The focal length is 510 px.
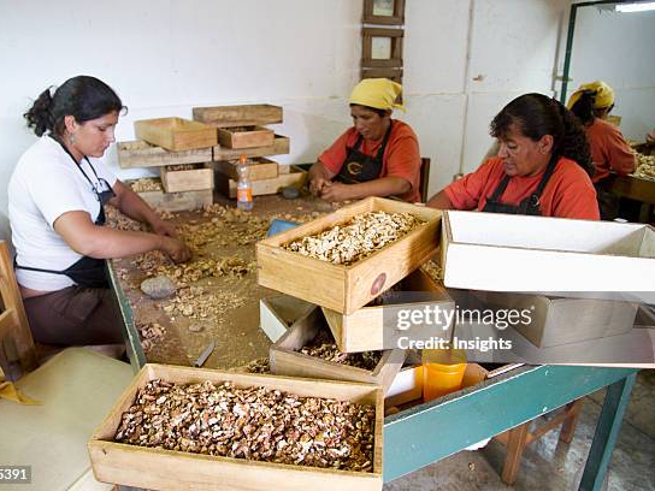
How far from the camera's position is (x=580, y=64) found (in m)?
5.44

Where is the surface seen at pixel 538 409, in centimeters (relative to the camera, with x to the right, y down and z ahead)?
(66, 52, 163)

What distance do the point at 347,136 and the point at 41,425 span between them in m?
2.54

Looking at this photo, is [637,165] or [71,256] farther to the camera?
[637,165]

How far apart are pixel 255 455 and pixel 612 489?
86.8 inches

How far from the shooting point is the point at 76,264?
2.42 meters

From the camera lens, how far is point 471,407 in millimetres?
1428

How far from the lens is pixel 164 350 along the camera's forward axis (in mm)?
1633

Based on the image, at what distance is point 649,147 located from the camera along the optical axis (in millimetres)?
5056

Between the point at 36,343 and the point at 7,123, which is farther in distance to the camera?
the point at 7,123

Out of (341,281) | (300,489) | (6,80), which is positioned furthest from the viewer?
(6,80)

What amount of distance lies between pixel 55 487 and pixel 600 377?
1779 mm

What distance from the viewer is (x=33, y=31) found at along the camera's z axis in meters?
3.00

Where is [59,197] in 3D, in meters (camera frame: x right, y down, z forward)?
(-1.13, -0.20, 2.14)

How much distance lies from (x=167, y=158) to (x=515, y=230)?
6.80ft

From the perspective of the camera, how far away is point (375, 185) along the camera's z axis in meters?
3.23

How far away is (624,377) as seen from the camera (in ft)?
5.99

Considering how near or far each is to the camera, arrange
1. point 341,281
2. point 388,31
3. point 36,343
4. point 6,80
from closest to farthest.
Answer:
point 341,281 < point 36,343 < point 6,80 < point 388,31

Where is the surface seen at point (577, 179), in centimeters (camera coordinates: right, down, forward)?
(109, -29, 227)

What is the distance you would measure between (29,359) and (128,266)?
0.56 metres

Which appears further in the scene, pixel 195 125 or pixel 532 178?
pixel 195 125

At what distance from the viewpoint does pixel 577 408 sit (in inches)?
102

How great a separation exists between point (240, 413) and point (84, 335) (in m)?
1.53
